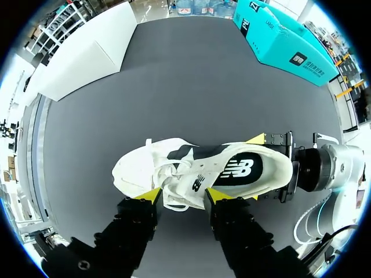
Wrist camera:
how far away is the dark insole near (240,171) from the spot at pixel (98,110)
35.6 centimetres
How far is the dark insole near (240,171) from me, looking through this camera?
18.7 centimetres
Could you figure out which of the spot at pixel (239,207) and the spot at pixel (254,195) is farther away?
the spot at pixel (254,195)
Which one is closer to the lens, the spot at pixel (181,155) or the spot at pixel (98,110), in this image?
the spot at pixel (181,155)
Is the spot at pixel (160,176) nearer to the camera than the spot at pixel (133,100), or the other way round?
the spot at pixel (160,176)
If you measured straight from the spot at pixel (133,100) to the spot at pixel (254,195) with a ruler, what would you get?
29.8 centimetres
